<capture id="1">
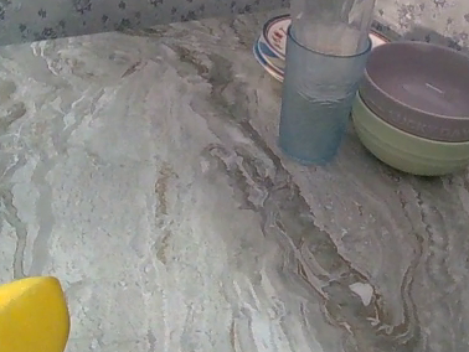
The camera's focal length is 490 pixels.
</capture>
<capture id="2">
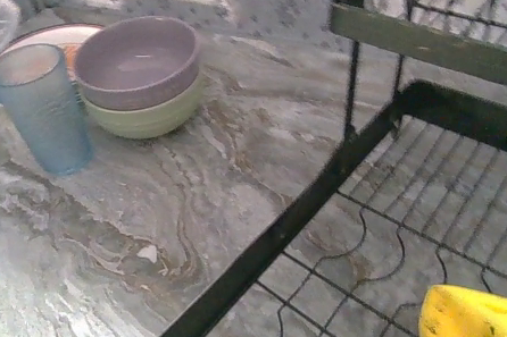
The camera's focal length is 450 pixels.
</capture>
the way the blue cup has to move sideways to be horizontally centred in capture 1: left.
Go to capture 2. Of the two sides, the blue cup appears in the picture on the left.
